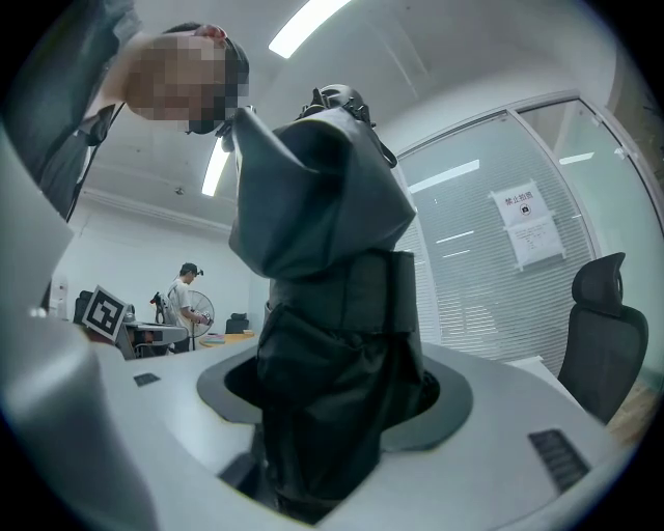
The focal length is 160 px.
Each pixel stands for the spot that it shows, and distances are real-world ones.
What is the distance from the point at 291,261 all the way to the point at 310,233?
0.02 metres

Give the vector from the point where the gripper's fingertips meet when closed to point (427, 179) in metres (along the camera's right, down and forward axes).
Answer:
(0.695, -0.655, 0.860)

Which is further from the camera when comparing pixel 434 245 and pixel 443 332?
pixel 434 245

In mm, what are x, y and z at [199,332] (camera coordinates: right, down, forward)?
(-2247, 1176, 2057)

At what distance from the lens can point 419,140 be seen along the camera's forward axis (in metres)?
1.00

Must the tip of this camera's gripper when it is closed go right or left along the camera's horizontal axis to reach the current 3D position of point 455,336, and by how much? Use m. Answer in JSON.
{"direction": "right", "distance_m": 0.715}

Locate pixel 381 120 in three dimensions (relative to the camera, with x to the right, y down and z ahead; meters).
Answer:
(0.509, -1.504, 1.293)

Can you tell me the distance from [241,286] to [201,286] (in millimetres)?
808

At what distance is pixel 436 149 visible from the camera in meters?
0.93

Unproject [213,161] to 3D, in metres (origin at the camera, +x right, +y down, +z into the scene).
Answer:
(-1.416, -1.201, 1.401)

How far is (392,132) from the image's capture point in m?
1.20

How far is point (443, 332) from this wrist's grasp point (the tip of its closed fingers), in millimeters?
1009

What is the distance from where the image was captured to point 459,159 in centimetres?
80.8

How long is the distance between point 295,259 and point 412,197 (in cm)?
123.9

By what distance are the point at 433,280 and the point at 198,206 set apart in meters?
3.91

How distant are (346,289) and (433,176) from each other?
1291 millimetres

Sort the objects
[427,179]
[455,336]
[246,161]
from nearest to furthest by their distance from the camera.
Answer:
[246,161], [455,336], [427,179]

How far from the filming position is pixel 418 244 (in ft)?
3.19

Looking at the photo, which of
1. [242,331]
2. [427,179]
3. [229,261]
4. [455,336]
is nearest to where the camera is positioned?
[455,336]

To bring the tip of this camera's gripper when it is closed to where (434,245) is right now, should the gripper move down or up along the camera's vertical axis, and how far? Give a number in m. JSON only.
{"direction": "up", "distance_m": 0.165}

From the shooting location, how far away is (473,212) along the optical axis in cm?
74.4

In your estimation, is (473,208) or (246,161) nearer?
(246,161)

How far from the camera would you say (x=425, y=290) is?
35.28 inches

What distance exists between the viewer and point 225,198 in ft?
8.23

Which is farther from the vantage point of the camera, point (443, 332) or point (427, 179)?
point (427, 179)

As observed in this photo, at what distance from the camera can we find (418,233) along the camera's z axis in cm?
98.1

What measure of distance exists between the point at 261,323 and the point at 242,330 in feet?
2.37
